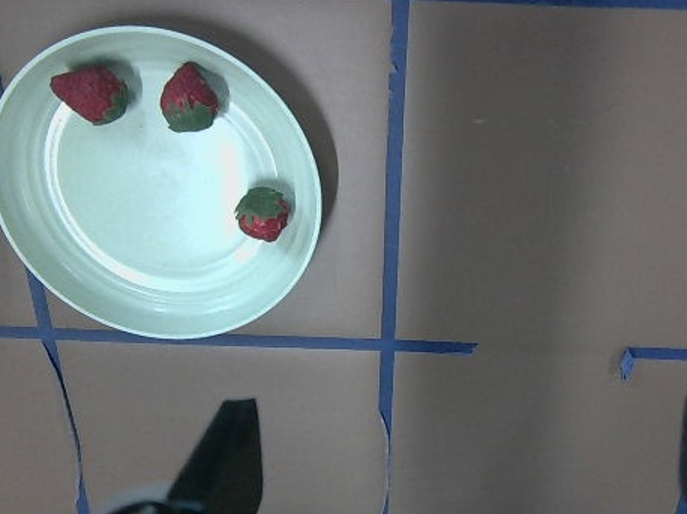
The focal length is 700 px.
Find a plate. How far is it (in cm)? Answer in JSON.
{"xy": [114, 212], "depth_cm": 43.8}
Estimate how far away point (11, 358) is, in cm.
49.2
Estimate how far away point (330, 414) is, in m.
0.51
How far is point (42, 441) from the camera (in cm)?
52.3
